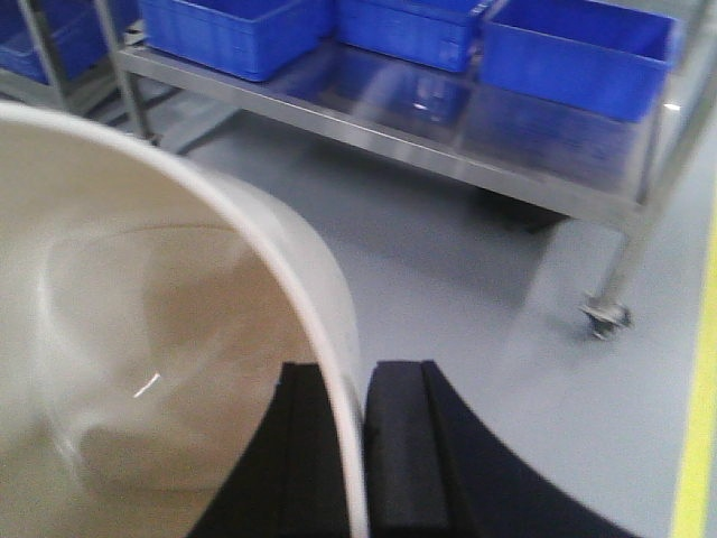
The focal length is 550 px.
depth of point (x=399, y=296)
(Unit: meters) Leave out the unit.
1.445

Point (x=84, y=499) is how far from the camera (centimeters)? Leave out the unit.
18.5

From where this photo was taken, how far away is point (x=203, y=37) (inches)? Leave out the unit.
55.6

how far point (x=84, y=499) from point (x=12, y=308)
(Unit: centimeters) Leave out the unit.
6.7

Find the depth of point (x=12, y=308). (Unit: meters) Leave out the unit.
0.179

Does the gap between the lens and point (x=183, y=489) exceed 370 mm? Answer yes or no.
no

